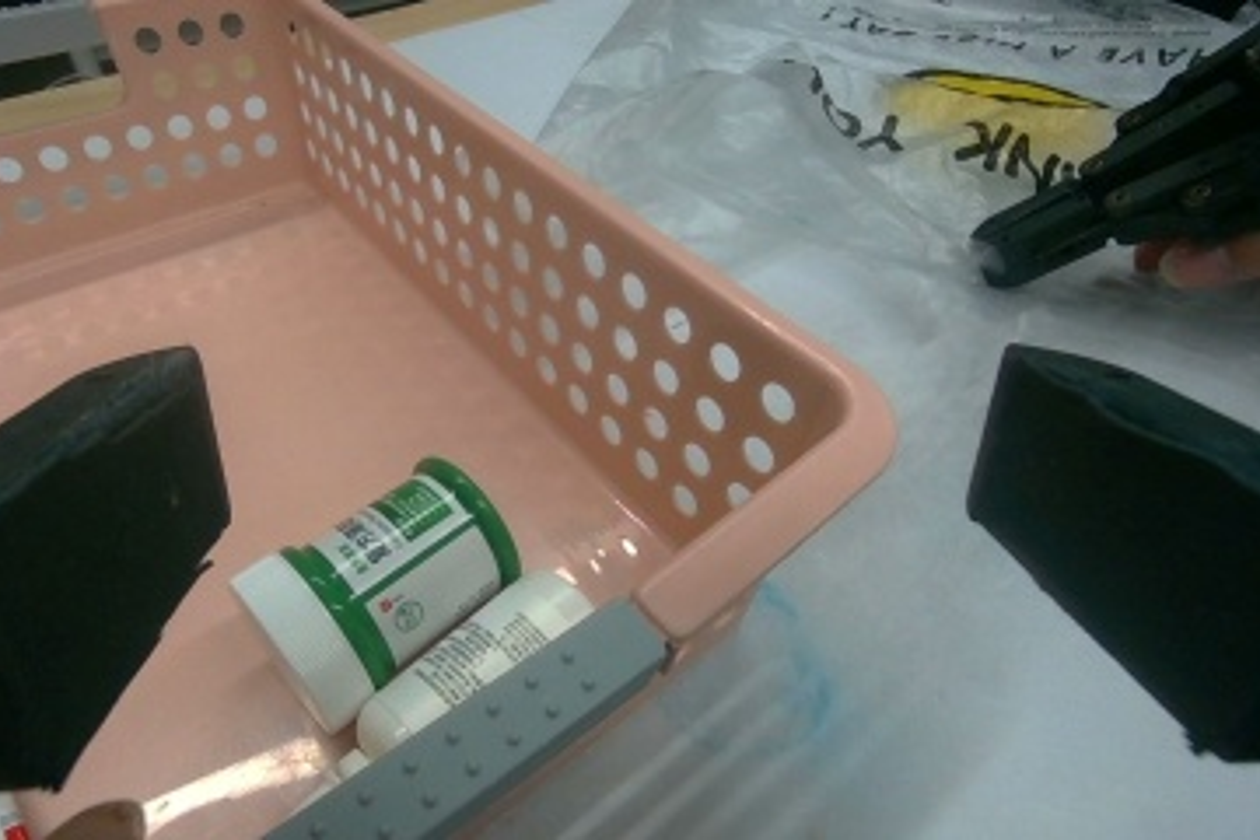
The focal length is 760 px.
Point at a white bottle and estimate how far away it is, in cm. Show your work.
Pixel: (540, 603)
Opposite edges: (358, 732), (571, 584)
Span in pixels = √((571 − 358)² + (732 − 584)²) = 259 px
Physical span ≈ 5.3 cm
Depth = focal length × physical span / span in pixels = 760 × 5.3 / 259 = 15.6 cm
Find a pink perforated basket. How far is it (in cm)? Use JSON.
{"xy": [295, 218], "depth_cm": 31.2}
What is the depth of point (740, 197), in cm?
33.5
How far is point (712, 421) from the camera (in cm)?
17.5
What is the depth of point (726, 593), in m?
0.111
